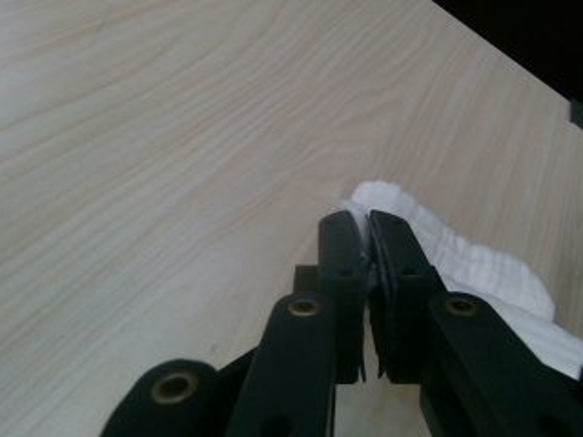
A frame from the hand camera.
Check: pixel <545, 206> nearer than 0.4 meters to camera? Write 1 for yes and 0 for no.
=> 1
How much distance separates the camera from pixel <13, 81>?
=> Approximately 0.203 meters
What's the depth of pixel <79, 188> in this frame?
=> Approximately 0.184 meters
Tell me the depth offset from pixel <73, 153> to pixel <374, 55>.
=> Approximately 0.125 meters
Say whether pixel <509, 155> is located less than 0.2 meters from the camera that shot this. Write 1 for yes and 0 for no.
=> 0
the depth at pixel <19, 50>?
=> Approximately 0.213 meters
Estimate the real-world distance between pixel <73, 153> and pixel <509, 155>.
=> Approximately 0.302 meters
